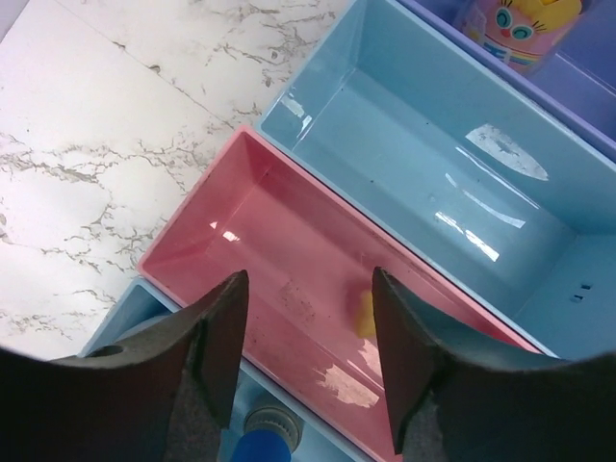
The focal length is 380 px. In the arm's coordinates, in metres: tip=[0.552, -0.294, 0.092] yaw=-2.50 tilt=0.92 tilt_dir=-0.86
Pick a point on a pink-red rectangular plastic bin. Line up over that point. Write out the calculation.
Pink-red rectangular plastic bin: at (257, 216)
Going straight down, the gripper lands at: (321, 269)
Gap right in the picture ~ -0.037 m
Gap up in the picture ~ 0.031 m
Picture right, in the arm's axes = (cos(yaw), sin(yaw)) = (cos(-2.50), sin(-2.50)) = (-0.801, -0.598)
Picture up, in the arm's axes = (-sin(yaw), cos(yaw)) = (0.598, -0.801)
Move = gap right * picture right + gap up * picture up = -0.037 * (-0.801, -0.598) + 0.031 * (0.598, -0.801) = (0.048, -0.003) m
Goal = tip + move = (0.552, -0.294) + (0.048, -0.003) = (0.600, -0.297) m
Distance to move = sqrt(0.048**2 + (-0.003)**2) = 0.048 m
Lined up before moving (within 0.02 m)? 0.048 >= 0.02, so no
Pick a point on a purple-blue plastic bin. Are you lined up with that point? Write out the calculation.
Purple-blue plastic bin: at (572, 86)
Going straight down, the gripper lands at: (321, 269)
Gap right in the picture ~ 0.140 m
Gap up in the picture ~ 0.102 m
Picture right, in the arm's axes = (cos(yaw), sin(yaw)) = (cos(-2.50), sin(-2.50)) = (-0.801, -0.598)
Picture up, in the arm's axes = (-sin(yaw), cos(yaw)) = (0.598, -0.801)
Move = gap right * picture right + gap up * picture up = 0.140 * (-0.801, -0.598) + 0.102 * (0.598, -0.801) = (-0.051, -0.165) m
Goal = tip + move = (0.552, -0.294) + (-0.051, -0.165) = (0.501, -0.459) m
Distance to move = sqrt((-0.051)**2 + (-0.165)**2) = 0.173 m
Lined up (within 0.02 m)? 0.173 >= 0.02, so no
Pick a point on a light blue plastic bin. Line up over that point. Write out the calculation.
Light blue plastic bin: at (477, 180)
Going straight down, the gripper lands at: (321, 269)
Gap right in the picture ~ 0.089 m
Gap up in the picture ~ 0.050 m
Picture right, in the arm's axes = (cos(yaw), sin(yaw)) = (cos(-2.50), sin(-2.50)) = (-0.801, -0.598)
Picture up, in the arm's axes = (-sin(yaw), cos(yaw)) = (0.598, -0.801)
Move = gap right * picture right + gap up * picture up = 0.089 * (-0.801, -0.598) + 0.050 * (0.598, -0.801) = (-0.041, -0.093) m
Goal = tip + move = (0.552, -0.294) + (-0.041, -0.093) = (0.511, -0.387) m
Distance to move = sqrt((-0.041)**2 + (-0.093)**2) = 0.102 m
Lined up before moving (within 0.02 m)? 0.102 >= 0.02, so no
